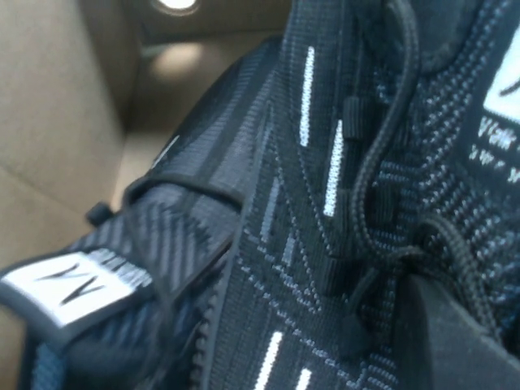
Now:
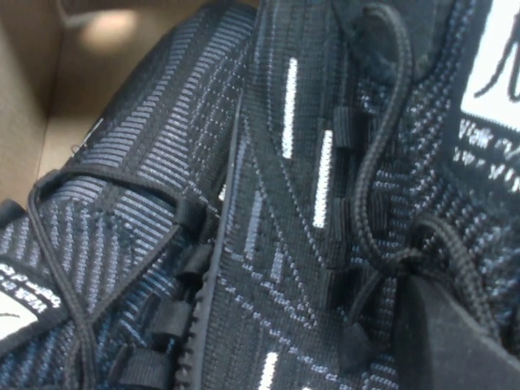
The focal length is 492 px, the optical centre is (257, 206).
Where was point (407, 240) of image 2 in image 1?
moved
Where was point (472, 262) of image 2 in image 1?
moved
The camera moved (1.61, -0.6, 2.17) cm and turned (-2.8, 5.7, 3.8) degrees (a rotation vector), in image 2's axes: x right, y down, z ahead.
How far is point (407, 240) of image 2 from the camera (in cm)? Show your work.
In image 1: it moved, so can't triangulate
Depth ≈ 11.7 cm
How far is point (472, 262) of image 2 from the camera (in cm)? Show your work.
In image 1: it moved, so can't triangulate
Depth ≈ 9.6 cm
